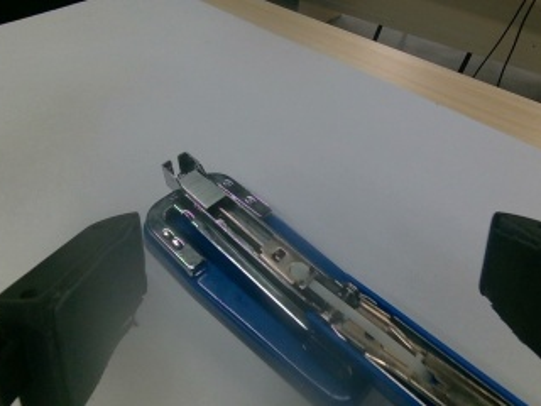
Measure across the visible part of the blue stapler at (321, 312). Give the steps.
True span ≈ 4.7 cm
Opposite edges: (277, 369), (350, 276)
Apparent span = √((350 - 277)² + (369 - 276)²) = 118 px
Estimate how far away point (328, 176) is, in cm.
22.7
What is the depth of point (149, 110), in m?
0.274
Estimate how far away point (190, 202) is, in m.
0.173
